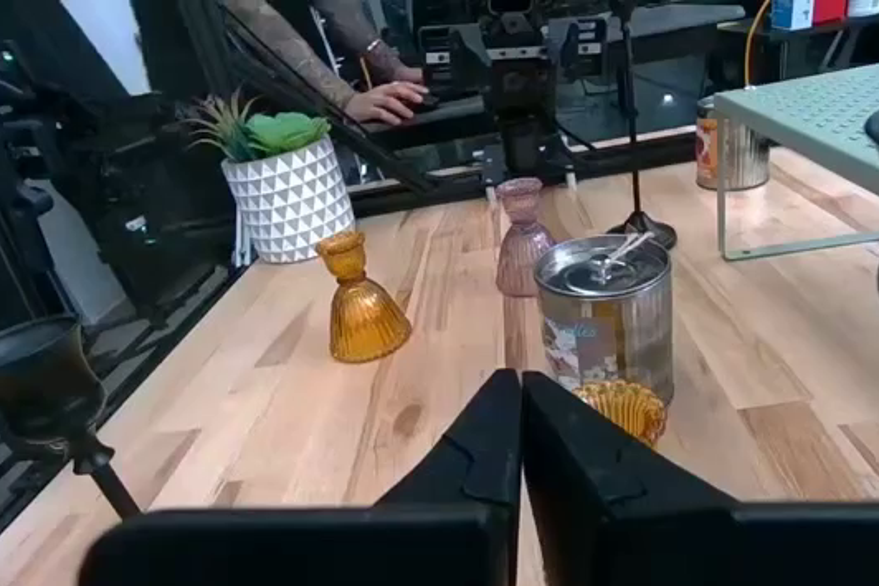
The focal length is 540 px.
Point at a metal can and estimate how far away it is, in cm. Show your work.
Position in the image: (603, 302)
Edges: (542, 321), (670, 318)
Apparent size = sqrt((670 - 542)^2 + (321 - 318)^2) = 128 px
Real size: about 7.0 cm
Distance = focal length * real size / apparent size = 540 * 7.0 / 128 = 29.5 cm
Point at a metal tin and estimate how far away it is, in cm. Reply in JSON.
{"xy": [747, 151], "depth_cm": 58.8}
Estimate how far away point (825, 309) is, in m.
0.382
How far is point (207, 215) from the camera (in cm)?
92.9
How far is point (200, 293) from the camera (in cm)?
63.0
